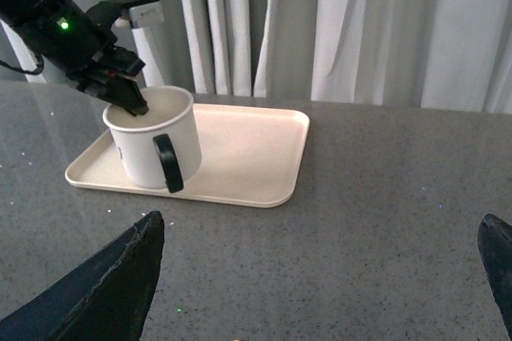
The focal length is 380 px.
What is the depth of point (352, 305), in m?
0.339
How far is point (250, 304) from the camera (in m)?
0.341
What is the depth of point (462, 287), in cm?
35.2
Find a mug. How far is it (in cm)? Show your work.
Pixel: (158, 141)
Endpoints: (120, 157), (195, 125)
Size in the image = √((195 − 120)² + (157 − 125)²) = 82 px
Real size ≈ 9.2 cm
Depth = focal length × real size / size in the image = 380 × 9.2 / 82 = 42.6 cm
